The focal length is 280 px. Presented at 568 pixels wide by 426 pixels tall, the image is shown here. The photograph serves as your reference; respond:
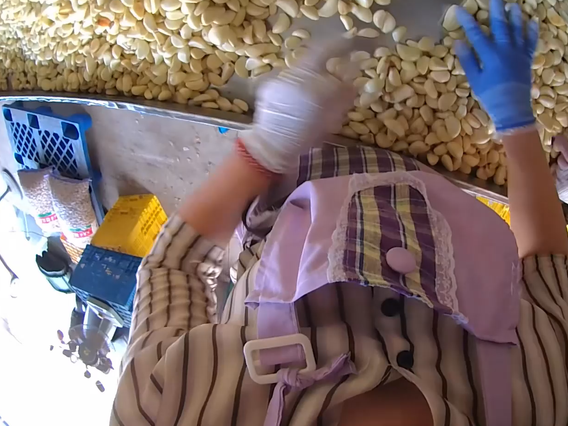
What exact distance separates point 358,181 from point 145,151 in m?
1.855

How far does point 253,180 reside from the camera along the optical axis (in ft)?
0.967

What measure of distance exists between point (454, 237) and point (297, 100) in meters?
0.188

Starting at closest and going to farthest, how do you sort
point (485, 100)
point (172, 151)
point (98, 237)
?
1. point (485, 100)
2. point (172, 151)
3. point (98, 237)

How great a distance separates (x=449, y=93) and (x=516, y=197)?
17.1 cm

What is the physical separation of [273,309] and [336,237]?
5.6 cm

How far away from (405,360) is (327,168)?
235 millimetres

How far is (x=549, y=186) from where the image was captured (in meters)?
0.229

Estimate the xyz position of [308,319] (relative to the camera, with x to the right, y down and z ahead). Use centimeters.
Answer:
(1.4, 7.0, 17.6)

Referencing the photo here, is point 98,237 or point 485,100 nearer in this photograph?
point 485,100

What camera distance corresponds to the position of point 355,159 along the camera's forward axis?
0.322 metres

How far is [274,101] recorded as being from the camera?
0.277 metres

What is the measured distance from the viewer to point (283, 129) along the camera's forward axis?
27.9 centimetres

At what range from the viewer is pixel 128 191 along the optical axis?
2.120 metres

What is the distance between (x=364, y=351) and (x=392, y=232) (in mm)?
79

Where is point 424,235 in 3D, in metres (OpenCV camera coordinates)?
(0.102, 0.017, 0.190)

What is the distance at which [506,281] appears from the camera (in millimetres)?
152

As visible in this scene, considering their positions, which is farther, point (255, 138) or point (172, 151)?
point (172, 151)

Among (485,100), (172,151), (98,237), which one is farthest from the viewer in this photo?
(98,237)

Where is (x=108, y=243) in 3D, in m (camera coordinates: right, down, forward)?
(-1.338, 0.230, 1.846)

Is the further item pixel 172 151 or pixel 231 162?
pixel 172 151

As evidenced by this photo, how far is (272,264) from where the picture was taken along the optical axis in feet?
0.618

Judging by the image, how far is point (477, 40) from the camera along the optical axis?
0.230m
